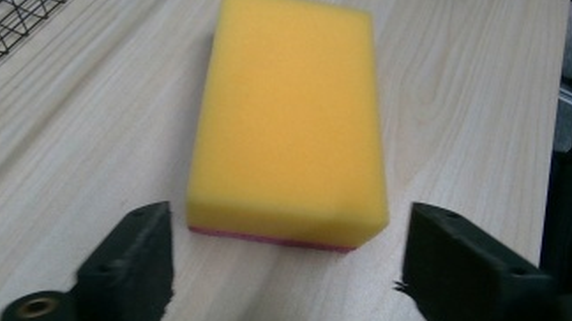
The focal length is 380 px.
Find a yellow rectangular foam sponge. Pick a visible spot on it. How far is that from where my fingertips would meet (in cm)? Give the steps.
Where the fingertips would meet: at (288, 228), depth ≈ 11.4 cm
Yellow rectangular foam sponge: at (288, 186), depth ≈ 13.2 cm
Forward = object depth - fingertip depth = 13.2 - 11.4 = 1.8 cm
Right of the fingertips ≈ 0.2 cm
Down from the fingertips ≈ -1.3 cm
Straight-line distance = √(forward² + right² + down²) = √(1.8² + 0.2² + (-1.3)²) = 2.2 cm
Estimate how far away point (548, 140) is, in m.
0.200
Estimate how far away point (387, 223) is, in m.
0.133
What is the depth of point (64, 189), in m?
0.151
